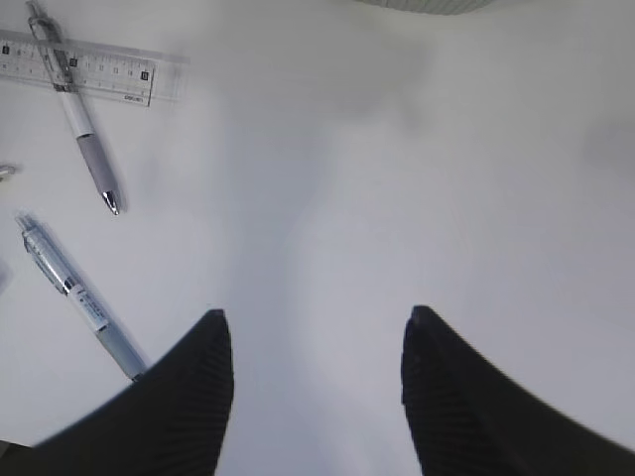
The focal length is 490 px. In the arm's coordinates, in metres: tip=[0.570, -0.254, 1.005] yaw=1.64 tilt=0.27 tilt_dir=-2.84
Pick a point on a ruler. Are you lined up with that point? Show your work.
Ruler: pixel (126, 74)
Going straight down, the gripper lands at: (328, 205)
Gap right in the picture ≈ -0.128 m
Gap up in the picture ≈ 0.084 m
Picture right, in the arm's axes = (cos(yaw), sin(yaw)) = (cos(1.64), sin(1.64)) = (-0.069, 0.998)
Picture up, in the arm's axes = (-sin(yaw), cos(yaw)) = (-0.998, -0.069)
Move = gap right × picture right + gap up × picture up = -0.128 × (-0.069, 0.998) + 0.084 × (-0.998, -0.069) = (-0.075, -0.134) m
Target = tip + move = (0.570, -0.254) + (-0.075, -0.134) = (0.495, -0.388) m
Distance to move = √((-0.075)² + (-0.134)²) = 0.154 m
Lined up (within 0.02 m)? 0.154 ≥ 0.02, so no
